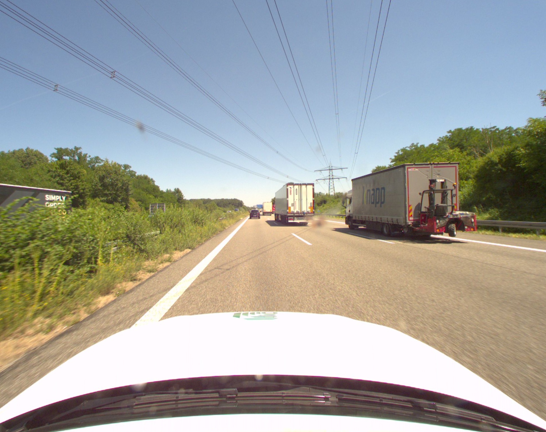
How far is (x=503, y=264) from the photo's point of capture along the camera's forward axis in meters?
7.84

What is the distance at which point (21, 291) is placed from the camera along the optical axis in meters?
3.41

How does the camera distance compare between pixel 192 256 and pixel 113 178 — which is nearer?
pixel 192 256

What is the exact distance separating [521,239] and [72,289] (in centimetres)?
1719

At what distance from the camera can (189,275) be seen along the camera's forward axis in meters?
6.43

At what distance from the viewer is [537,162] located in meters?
17.5

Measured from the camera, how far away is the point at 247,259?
27.7 ft

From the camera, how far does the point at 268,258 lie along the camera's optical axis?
28.2 ft

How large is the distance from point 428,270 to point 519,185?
2235 centimetres

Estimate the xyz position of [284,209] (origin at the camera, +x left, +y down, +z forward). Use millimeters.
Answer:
(-1013, -749, 28645)

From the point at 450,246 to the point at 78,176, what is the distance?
47.3m

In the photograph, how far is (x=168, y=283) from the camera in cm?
569

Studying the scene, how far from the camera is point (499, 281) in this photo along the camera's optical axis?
603cm

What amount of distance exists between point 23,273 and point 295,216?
72.8 ft

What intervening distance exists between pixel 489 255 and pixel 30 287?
11656mm

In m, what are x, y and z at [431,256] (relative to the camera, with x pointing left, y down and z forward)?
(-4.90, 1.24, 9.08)

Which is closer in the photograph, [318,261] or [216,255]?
[318,261]

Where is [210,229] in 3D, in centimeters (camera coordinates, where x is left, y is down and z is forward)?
(420, 85, 1792)

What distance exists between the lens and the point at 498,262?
8056 millimetres

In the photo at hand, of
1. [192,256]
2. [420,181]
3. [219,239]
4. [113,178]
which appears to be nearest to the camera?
[192,256]

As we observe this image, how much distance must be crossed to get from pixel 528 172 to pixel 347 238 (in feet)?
51.4

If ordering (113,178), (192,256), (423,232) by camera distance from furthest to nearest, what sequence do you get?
(113,178), (423,232), (192,256)

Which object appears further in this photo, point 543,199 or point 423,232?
point 543,199
